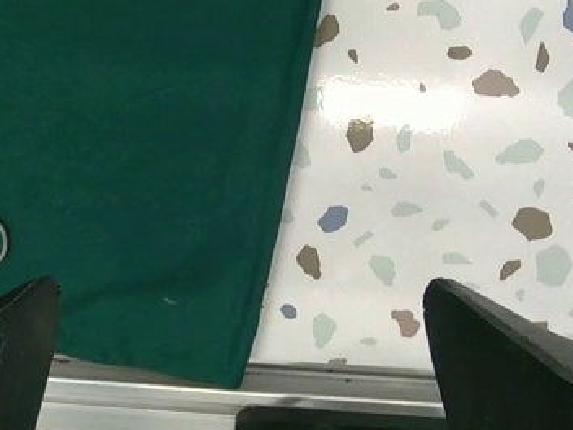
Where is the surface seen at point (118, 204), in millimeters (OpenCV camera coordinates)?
(-81, -5, 303)

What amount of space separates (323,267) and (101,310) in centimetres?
11.6

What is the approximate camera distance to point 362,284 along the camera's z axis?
1.081 feet

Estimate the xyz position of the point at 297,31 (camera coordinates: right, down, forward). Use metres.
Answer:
(0.004, -0.077, 0.271)

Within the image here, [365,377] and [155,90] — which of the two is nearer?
[155,90]

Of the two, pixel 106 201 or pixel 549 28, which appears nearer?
pixel 549 28

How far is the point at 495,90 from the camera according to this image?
289 mm

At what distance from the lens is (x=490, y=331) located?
0.111 m

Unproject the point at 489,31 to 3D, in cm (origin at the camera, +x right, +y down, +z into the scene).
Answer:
(8.6, -7.8, 27.8)

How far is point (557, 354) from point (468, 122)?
21.2 cm

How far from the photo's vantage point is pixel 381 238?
319 mm

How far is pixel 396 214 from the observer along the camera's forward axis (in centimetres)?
31.4

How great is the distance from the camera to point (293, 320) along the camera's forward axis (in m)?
0.338

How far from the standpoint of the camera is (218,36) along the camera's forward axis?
0.891 feet

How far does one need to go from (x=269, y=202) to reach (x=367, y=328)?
0.091 m

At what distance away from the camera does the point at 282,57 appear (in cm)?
27.6

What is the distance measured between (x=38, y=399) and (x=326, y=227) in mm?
201

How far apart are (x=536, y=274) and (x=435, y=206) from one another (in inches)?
2.62

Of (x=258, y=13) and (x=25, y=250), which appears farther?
(x=25, y=250)

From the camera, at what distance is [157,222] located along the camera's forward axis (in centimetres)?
30.7

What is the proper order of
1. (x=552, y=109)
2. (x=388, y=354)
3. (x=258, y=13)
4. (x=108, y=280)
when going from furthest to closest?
(x=388, y=354), (x=108, y=280), (x=552, y=109), (x=258, y=13)

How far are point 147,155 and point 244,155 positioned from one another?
4.5cm

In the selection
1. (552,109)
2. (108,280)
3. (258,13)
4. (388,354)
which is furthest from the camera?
(388,354)
